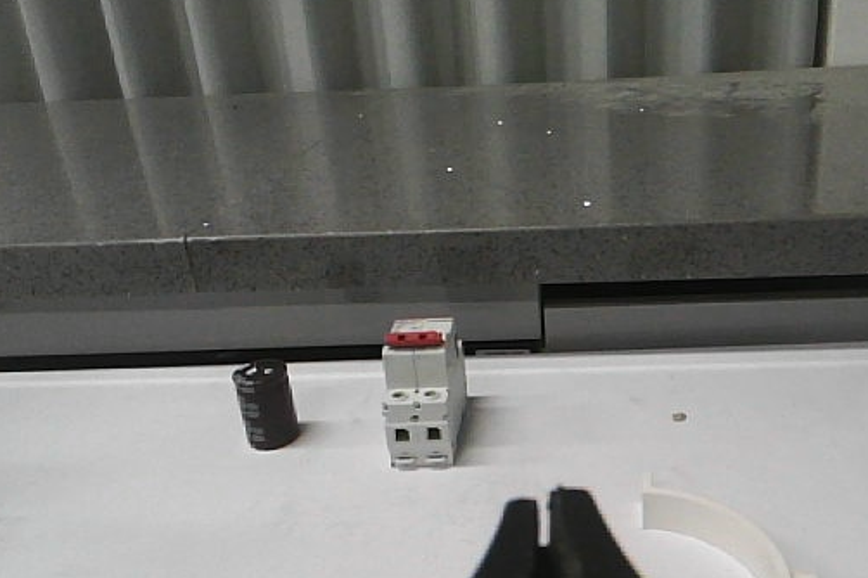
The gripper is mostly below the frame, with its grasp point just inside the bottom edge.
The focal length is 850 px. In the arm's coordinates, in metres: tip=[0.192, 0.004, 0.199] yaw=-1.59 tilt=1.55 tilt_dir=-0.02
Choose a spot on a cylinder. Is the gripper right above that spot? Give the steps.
Cylinder: at (267, 404)
Spot straight below the gripper: below the image
Gap right in the image ≈ -0.170 m
Gap up in the image ≈ 0.340 m
Image right, in the arm's axes = (cos(yaw), sin(yaw)) = (cos(-1.59), sin(-1.59)) = (-0.019, -1.000)
Image up, in the arm's axes = (-sin(yaw), cos(yaw)) = (1.000, -0.019)
Move = gap right · image right + gap up · image up = -0.170 · (-0.019, -1.000) + 0.340 · (1.000, -0.019) = (0.343, 0.164) m
Target = tip + move = (0.192, 0.004) + (0.343, 0.164) = (0.535, 0.168) m
Length of the move = √(0.343² + 0.164²) = 0.380 m
Lined up (within 0.02 m)? 0.380 ≥ 0.02, so no
